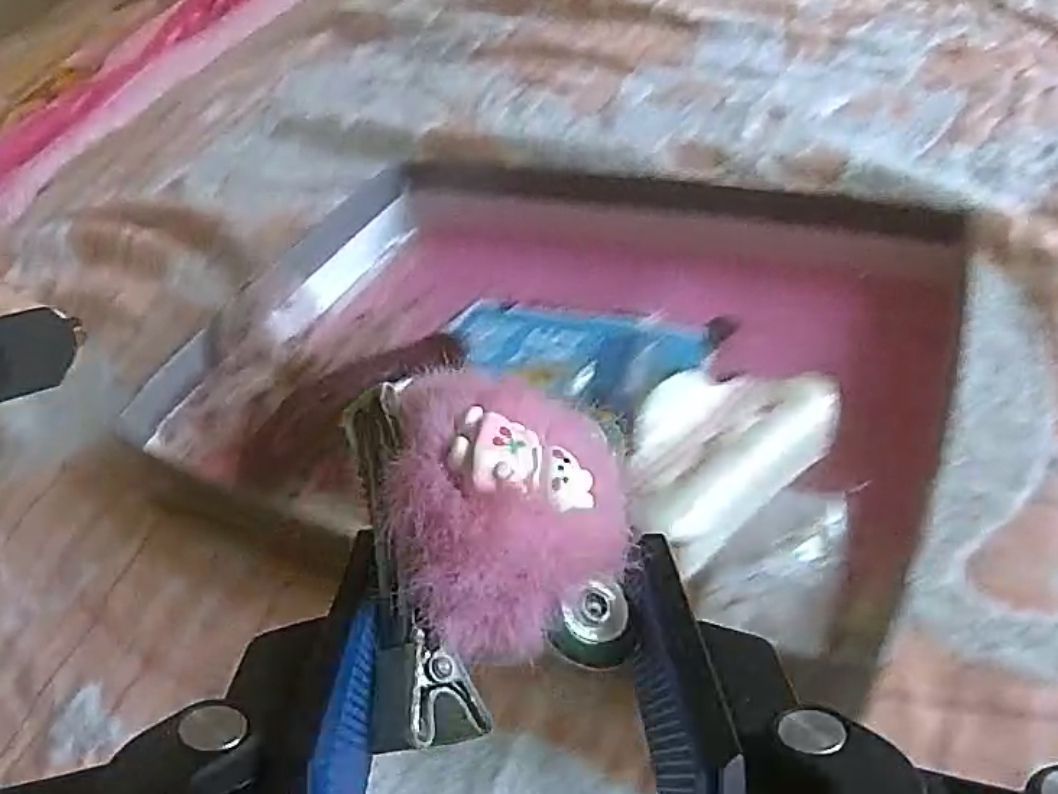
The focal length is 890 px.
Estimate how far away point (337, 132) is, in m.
0.613
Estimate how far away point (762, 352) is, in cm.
35.4
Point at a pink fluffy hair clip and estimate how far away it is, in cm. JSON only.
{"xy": [505, 511], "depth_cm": 10.3}
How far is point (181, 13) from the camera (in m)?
0.972
